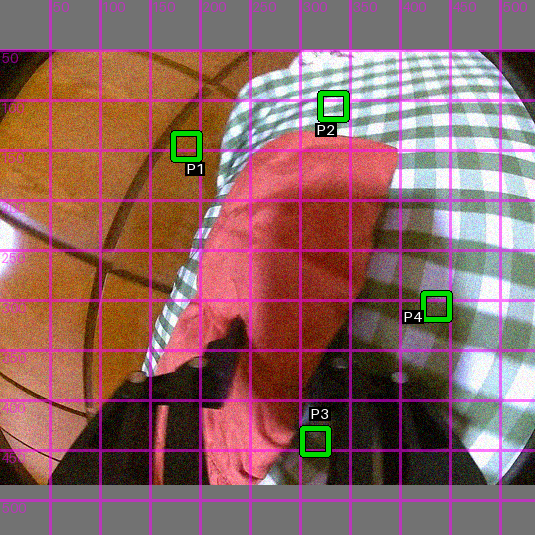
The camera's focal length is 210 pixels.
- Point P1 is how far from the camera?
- It's roughly 30.1 cm from the lens.
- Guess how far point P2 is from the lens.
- Roughly 15.6 cm from the viewpoint.
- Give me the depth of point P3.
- About 7.9 cm from the camera.
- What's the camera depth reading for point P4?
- Looks like 6.4 cm.
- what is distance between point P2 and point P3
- About 28.0 cm, straight-line.
